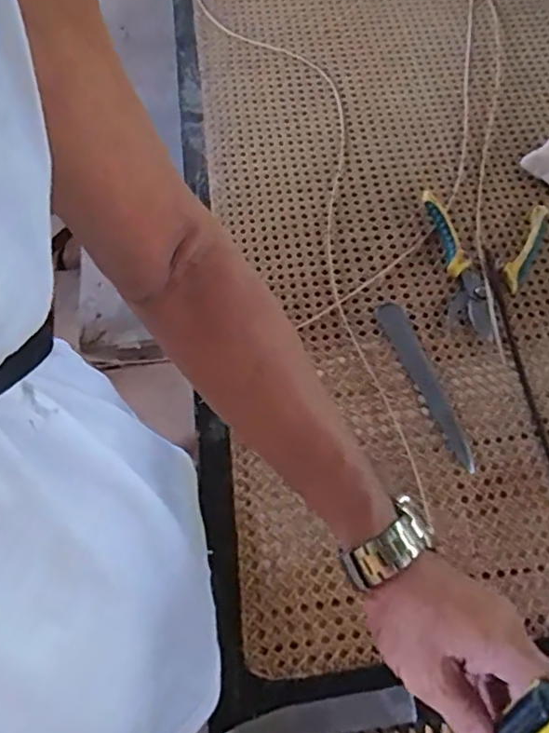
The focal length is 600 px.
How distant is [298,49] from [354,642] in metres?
0.70

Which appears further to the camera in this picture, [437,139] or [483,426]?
[437,139]

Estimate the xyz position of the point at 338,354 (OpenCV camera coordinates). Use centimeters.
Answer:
(6.4, -1.5, 60.2)

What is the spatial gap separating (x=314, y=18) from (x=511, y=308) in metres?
0.51

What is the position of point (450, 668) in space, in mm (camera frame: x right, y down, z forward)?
(103, 172, 368)

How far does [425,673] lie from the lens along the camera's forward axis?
36.2 centimetres

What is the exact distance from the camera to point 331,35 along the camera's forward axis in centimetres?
78.4

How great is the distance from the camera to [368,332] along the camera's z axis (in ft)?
2.00

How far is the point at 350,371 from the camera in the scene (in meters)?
0.59

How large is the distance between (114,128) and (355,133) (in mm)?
531

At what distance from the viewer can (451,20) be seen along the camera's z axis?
0.80m

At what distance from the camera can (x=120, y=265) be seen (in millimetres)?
350

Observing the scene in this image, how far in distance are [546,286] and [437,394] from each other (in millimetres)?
180

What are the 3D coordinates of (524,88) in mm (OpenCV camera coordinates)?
(330, -368, 742)

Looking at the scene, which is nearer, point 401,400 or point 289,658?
point 289,658

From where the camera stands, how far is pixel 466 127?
28.24 inches

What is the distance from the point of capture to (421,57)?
0.77 m

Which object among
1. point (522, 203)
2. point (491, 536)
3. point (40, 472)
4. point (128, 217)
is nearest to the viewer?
point (40, 472)

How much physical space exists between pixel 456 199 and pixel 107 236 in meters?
0.48

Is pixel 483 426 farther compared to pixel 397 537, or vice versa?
pixel 483 426

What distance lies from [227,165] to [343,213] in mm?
152

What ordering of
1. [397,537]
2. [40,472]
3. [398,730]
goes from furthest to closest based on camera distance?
[398,730] → [397,537] → [40,472]

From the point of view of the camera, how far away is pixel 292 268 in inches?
25.19
